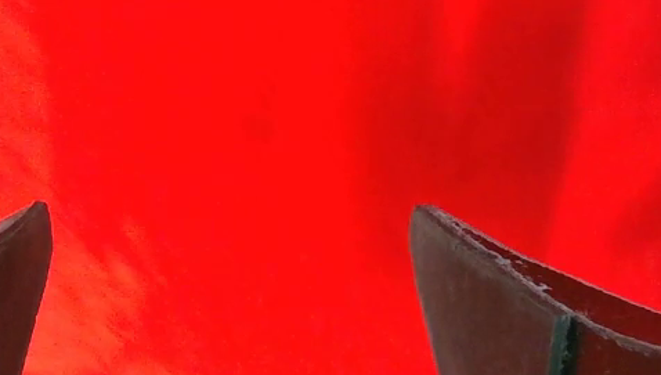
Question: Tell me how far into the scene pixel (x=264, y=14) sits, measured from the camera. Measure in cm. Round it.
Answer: Maybe 17 centimeters.

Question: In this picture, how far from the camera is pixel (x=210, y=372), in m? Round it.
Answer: Around 0.22 meters.

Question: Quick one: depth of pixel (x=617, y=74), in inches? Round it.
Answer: Pixel (x=617, y=74) sits about 6 inches away.

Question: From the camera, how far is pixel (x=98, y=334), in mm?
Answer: Roughly 228 millimeters.

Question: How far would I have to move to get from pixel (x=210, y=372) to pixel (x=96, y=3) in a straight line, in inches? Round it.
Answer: Around 5 inches, point to point.

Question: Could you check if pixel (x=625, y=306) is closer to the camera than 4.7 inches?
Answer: Yep.

